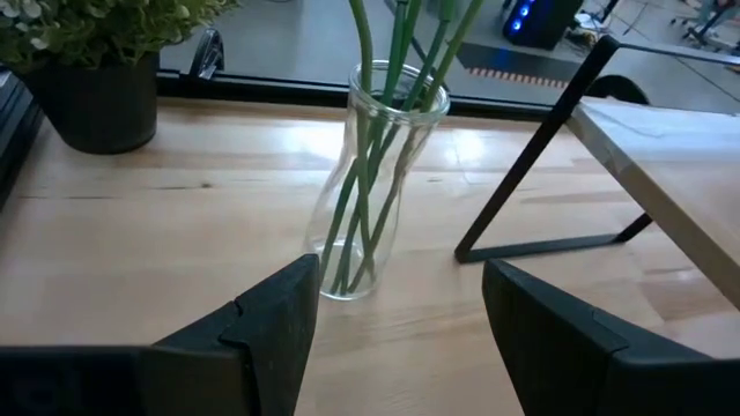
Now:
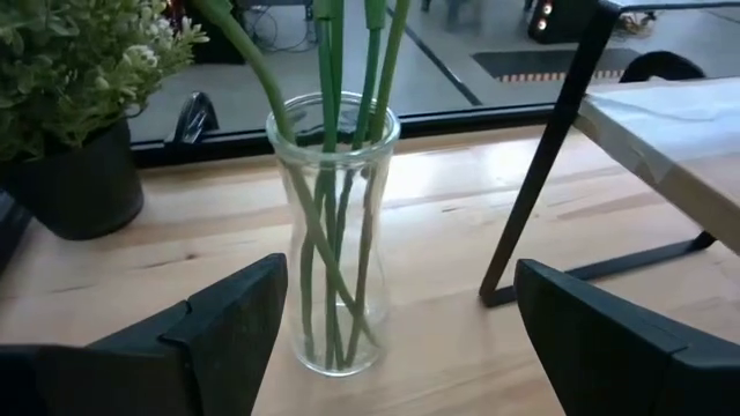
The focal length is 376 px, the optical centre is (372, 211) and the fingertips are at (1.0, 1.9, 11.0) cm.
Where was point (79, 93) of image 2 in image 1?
[157, 15]
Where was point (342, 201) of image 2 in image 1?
[381, 151]
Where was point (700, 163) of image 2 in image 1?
[650, 164]
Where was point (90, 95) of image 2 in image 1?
[169, 20]
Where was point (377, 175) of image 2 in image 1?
[415, 138]
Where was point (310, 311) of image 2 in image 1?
[332, 242]
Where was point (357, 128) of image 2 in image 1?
[408, 97]
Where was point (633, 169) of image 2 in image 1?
[603, 163]
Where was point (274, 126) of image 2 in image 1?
[359, 76]
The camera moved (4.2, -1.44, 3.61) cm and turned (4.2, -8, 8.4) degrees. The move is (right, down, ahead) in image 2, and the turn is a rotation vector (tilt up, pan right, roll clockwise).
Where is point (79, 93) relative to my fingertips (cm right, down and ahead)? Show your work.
In image 1: (157, 15)
Lens distortion: small
Without the rotation = (157, 15) rotated by (-4.2, 8, -8.4) degrees = (206, 87)
Parallax in x = 206 - 79 = 127 px
Pixels from centre = 206 - 372 = -166 px
Depth = (focal length · move right - pixels from centre · move ahead) / parallax = (376 · 4.2 - (-166) · 3.61) / 127 = (1579.2 - (-599.26)) / 127 = 2178.46 / 127 = 17.2 cm
Right of the camera ≈ -13.6 cm
Down from the camera ≈ -5.5 cm
From the fingertips = (right, down, depth) - fingertips = (-13.6, -5.5, 17.2) - (1.0, 1.9, 11.0) = (-14.6, -7.4, 6.2) cm
Would closing now pinch that exact spot? no
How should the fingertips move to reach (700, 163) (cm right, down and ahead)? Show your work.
In image 1: (650, 164)
Lens distortion: small, but there's too little parallax to triangulate reliably
Depth by eye ≈ 11.7 cm
Right of the camera ≈ 10.4 cm
Down from the camera ≈ -1.5 cm
From the fingertips = (right, down, depth) - fingertips = (10.4, -1.5, 11.7) - (1.0, 1.9, 11.0) = (9.4, -3.4, 0.7) cm
Would closing now pinch that exact spot? no
